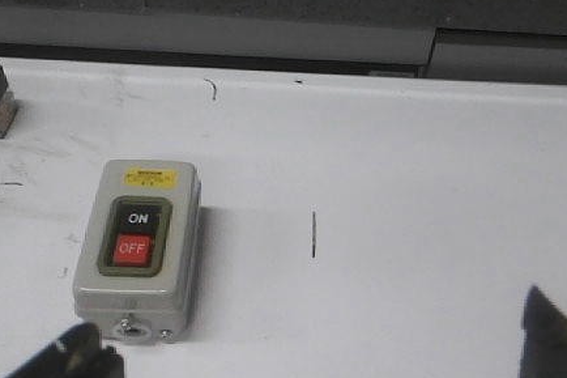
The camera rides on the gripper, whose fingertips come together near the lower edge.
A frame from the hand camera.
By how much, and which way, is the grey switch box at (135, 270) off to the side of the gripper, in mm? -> 93 mm to the left to line up with the grey switch box at (135, 270).
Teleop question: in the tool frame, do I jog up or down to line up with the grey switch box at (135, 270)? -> To aim directly at the grey switch box at (135, 270), the end effector must shift, in its own frame, down.
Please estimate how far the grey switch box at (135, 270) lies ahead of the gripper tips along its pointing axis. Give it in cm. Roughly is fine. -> Approximately 20 cm.
